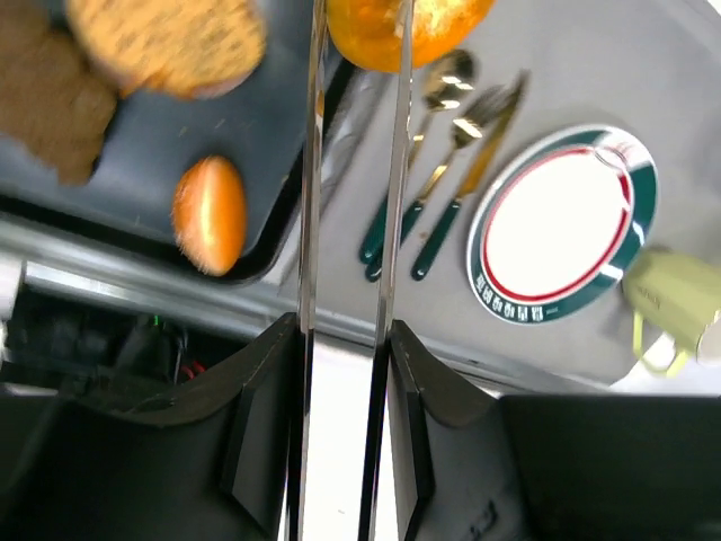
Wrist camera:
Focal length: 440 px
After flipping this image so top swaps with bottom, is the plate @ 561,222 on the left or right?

Right

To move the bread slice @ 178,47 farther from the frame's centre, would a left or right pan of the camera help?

Right

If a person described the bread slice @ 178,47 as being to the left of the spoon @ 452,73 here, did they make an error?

No

